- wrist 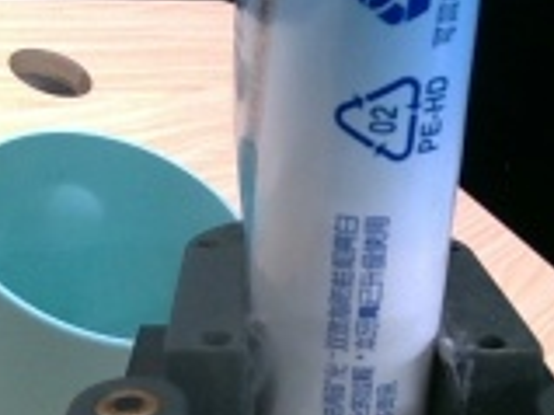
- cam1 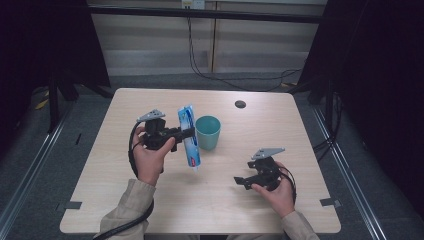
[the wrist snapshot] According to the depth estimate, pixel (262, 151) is 0.08 meters from the camera.
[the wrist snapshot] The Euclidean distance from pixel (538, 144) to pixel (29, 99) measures 0.89 meters.
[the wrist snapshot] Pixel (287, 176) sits 0.08 meters from the camera.
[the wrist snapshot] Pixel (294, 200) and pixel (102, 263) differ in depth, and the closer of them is pixel (294, 200).
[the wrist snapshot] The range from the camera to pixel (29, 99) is 0.42 meters.
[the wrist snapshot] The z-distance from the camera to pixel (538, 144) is 1.14 meters.
